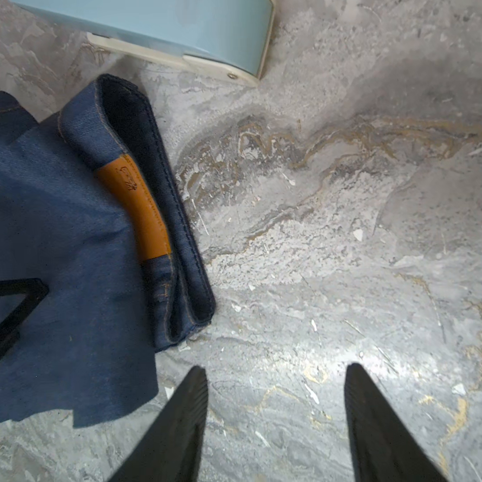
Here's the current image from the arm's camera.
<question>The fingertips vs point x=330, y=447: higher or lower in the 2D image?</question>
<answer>In the 2D image, the fingertips appear higher than point x=330, y=447.</answer>
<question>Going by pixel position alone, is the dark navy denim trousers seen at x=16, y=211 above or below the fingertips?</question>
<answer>The dark navy denim trousers seen at x=16, y=211 appears above the fingertips in the picture.</answer>
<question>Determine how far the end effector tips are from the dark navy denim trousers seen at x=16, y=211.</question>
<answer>Distance from the claw tips to the dark navy denim trousers is estimated at 25.7 centimeters.</answer>
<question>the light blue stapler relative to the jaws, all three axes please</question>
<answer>My fingers reach the light blue stapler once I move 5.1 centimeters to the left, 10.5 centimeters up and 10.0 centimeters forward.</answer>
